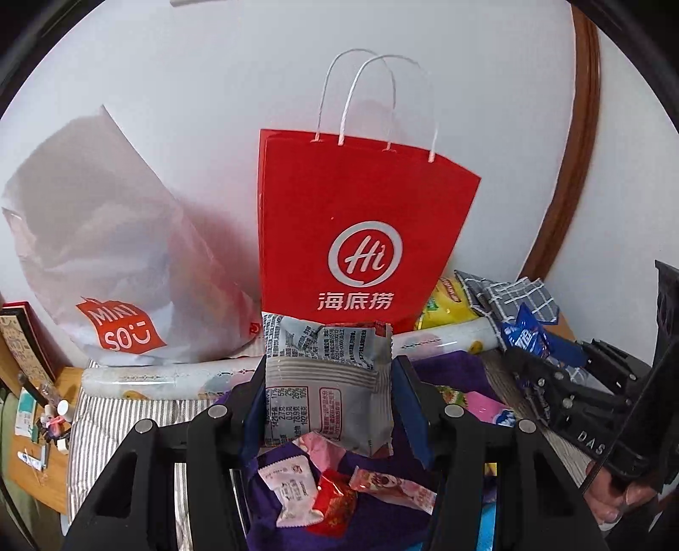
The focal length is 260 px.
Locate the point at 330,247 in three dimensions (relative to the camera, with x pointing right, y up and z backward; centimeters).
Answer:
(-0.5, 4.8, -26.4)

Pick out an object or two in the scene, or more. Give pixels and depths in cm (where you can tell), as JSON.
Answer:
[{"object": "grey snack packet", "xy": [325, 388], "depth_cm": 9.5}, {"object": "purple cloth", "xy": [382, 521]}, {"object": "white plastic shopping bag", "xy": [106, 254]}]

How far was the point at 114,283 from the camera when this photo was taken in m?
0.16

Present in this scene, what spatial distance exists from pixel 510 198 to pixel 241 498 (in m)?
0.66

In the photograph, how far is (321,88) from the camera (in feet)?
0.83

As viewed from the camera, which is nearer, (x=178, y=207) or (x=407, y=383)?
(x=407, y=383)

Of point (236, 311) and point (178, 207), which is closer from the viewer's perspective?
point (178, 207)

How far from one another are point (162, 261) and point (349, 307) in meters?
0.22

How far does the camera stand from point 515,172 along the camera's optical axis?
401 mm

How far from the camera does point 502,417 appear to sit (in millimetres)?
208

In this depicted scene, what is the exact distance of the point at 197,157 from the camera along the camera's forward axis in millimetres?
266

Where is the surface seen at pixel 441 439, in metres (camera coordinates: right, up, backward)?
(0.032, -0.044, -0.066)

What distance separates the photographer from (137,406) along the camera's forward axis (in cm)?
23.3

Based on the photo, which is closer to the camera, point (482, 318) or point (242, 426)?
point (242, 426)

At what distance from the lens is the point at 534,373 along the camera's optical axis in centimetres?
12.7

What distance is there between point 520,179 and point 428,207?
375mm

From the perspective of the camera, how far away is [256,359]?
0.28 meters

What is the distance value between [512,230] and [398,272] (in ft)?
1.36
